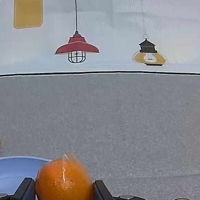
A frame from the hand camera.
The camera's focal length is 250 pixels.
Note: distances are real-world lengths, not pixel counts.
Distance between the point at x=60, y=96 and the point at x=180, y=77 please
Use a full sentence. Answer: The vector from the point at x=60, y=96 to the point at x=180, y=77 has a length of 214 millimetres.
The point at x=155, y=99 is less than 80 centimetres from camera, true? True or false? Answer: true
